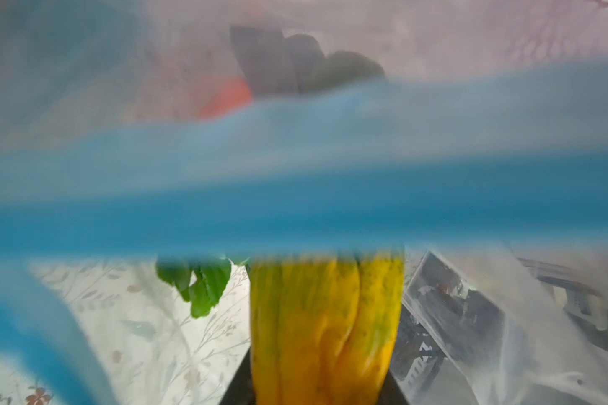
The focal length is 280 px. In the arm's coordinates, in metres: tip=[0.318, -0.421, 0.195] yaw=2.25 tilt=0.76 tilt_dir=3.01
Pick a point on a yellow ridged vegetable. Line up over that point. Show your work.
Yellow ridged vegetable: pixel (321, 345)
Spot straight below the gripper: (184, 261)
Offset right in the image ≈ -0.014 m, after correcting for the viewing angle (in raw pixels, the point is right of the landing spot)
Offset up in the image ≈ 0.018 m, after correcting for the viewing angle (in raw pixels, the point is below the landing spot)
Image right, in the arm's axes = (cos(yaw), sin(yaw)) = (cos(2.25), sin(2.25)) = (-0.628, 0.778)
Image up, in the arm's axes = (-sin(yaw), cos(yaw)) = (-0.778, -0.628)
Move = offset right × image right + offset up × image up = -0.014 × (-0.628, 0.778) + 0.018 × (-0.778, -0.628) = (-0.005, -0.022) m
Goal = tip + move = (0.318, -0.421) + (-0.005, -0.022) = (0.313, -0.443) m
Distance to move = √((-0.005)² + (-0.022)²) = 0.023 m
Lined up already (within 0.02 m)? 0.023 ≥ 0.02, so no
